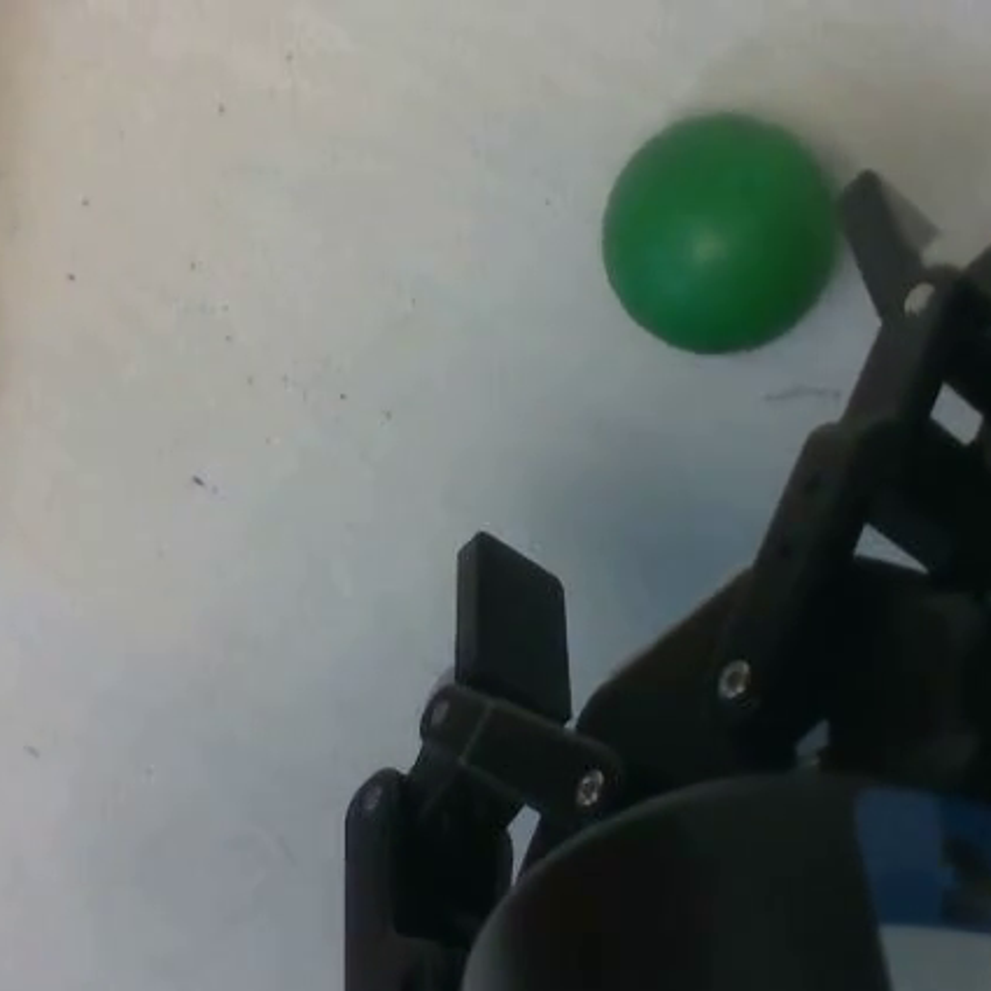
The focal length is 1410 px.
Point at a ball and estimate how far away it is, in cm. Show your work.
Pixel: (717, 232)
Opposite edges: (721, 113), (721, 353)
Size in the image = 353 - 113 = 240 px
Physical size ≈ 4.3 cm
Depth = focal length * physical size / size in the image = 1410 * 4.3 / 240 = 25.3 cm
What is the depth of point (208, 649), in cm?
39.2
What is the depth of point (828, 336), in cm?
30.5
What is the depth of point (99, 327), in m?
0.323
